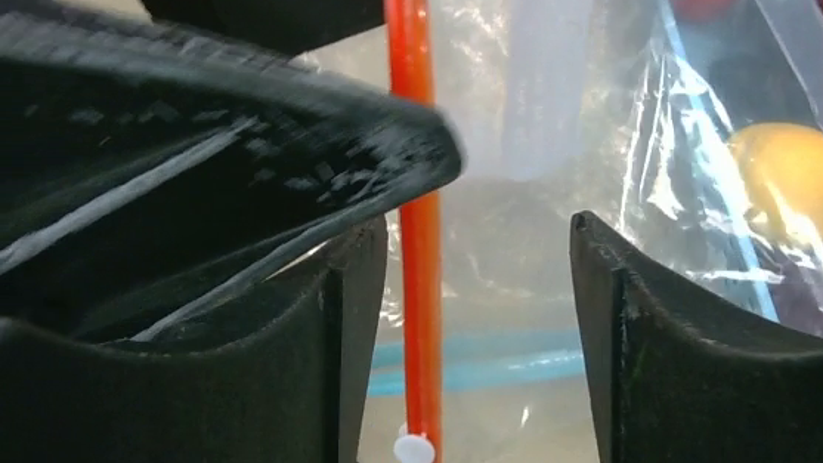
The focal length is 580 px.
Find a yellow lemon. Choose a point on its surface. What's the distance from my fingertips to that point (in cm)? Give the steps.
Where the fingertips would meet: pixel (478, 225), depth ≈ 15.0 cm
Yellow lemon: pixel (800, 191), depth ≈ 25.6 cm
Forward = object depth - fingertip depth = 25.6 - 15.0 = 10.6 cm
Right of the fingertips ≈ 14.2 cm
Down from the fingertips ≈ -0.3 cm
Straight-line distance = sqrt(forward^2 + right^2 + down^2) = sqrt(10.6^2 + 14.2^2 + (-0.3)^2) = 17.7 cm
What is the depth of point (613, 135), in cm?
33.5
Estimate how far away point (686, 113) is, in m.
0.282
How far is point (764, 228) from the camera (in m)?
0.262
